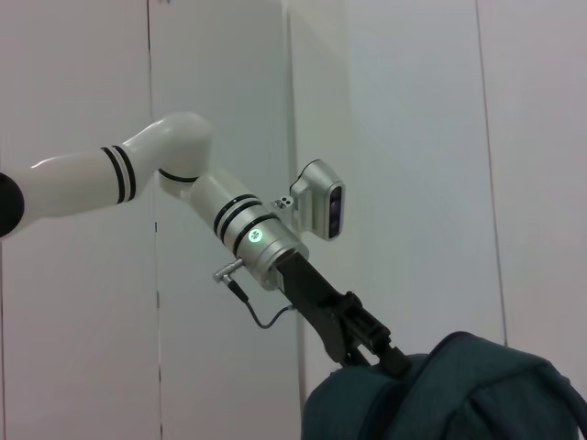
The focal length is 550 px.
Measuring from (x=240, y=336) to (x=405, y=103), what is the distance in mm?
844

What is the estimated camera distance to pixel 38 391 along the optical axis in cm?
138.7

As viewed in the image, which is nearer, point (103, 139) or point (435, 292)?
point (435, 292)

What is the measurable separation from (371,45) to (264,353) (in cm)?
87.0

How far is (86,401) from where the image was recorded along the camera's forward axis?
1409 millimetres

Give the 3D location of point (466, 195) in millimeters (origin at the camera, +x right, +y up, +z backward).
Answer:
(226, 35, -755)

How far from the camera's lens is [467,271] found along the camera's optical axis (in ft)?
2.488

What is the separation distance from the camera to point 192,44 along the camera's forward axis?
58.54 inches

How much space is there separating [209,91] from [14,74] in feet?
1.584

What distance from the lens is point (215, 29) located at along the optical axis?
4.911 ft

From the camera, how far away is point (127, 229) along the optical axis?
144.3 centimetres

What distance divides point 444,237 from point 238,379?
880mm

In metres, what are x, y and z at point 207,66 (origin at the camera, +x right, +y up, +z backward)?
(-0.247, 0.416, -1.495)

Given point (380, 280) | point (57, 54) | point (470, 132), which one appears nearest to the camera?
point (470, 132)

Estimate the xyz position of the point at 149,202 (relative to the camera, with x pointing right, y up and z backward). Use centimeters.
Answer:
(-39.1, 5.1, -145.3)

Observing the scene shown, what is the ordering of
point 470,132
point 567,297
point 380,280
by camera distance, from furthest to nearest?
1. point 380,280
2. point 470,132
3. point 567,297

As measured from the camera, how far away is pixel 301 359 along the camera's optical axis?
151.7 centimetres

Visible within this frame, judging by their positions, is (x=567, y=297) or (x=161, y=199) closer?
(x=567, y=297)

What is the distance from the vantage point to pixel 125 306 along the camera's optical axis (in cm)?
143.5

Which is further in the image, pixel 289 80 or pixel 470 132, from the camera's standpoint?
pixel 289 80

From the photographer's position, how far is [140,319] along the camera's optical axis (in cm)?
144.1

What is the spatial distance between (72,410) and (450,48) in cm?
122.5
